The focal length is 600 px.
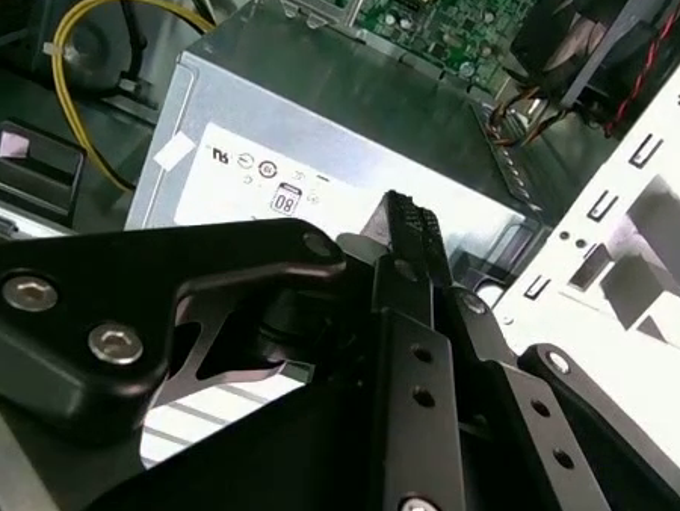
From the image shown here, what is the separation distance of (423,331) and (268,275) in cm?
2.8

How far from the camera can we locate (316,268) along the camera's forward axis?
11.0 cm

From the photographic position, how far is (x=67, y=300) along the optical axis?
78 mm

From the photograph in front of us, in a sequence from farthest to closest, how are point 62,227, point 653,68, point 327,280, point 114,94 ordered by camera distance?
point 114,94 > point 62,227 > point 653,68 > point 327,280

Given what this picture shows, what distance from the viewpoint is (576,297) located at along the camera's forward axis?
0.423 m

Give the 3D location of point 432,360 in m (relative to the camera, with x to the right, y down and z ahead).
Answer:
(0.014, 0.016, 0.091)

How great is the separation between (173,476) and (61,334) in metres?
0.022

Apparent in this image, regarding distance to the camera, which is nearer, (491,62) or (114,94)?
(491,62)

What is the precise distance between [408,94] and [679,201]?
0.656ft

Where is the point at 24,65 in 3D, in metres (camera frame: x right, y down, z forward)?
(-0.179, -0.108, 0.344)

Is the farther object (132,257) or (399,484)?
(132,257)

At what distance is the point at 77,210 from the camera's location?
0.813 ft

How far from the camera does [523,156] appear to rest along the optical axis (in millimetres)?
280

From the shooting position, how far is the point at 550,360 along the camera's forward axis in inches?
4.44

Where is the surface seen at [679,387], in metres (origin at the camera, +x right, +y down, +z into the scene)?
(0.269, 0.105, 0.461)

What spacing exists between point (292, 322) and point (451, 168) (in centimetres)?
13.0

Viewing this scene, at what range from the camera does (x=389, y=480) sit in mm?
64

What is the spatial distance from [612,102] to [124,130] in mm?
262

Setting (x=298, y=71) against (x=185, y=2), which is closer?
(x=298, y=71)

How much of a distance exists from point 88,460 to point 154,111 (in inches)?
12.70

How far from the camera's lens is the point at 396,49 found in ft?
1.098

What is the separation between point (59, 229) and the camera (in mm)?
225

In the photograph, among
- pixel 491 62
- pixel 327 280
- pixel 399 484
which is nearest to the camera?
pixel 399 484
